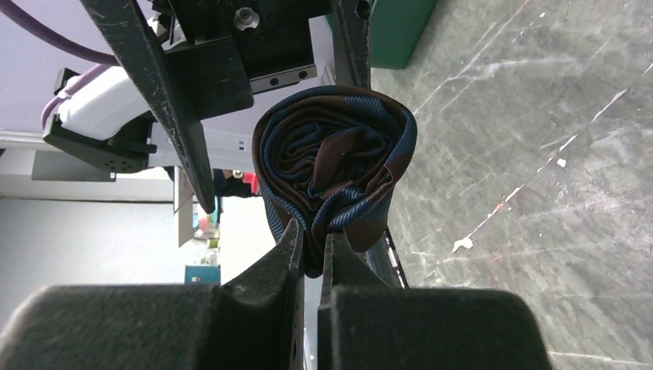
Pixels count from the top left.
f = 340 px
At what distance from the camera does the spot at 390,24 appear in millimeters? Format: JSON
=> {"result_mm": 423}
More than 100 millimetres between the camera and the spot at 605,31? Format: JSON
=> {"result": true}
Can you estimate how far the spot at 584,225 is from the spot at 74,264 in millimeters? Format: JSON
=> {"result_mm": 3433}
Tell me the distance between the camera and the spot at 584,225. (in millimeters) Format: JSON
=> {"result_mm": 242}
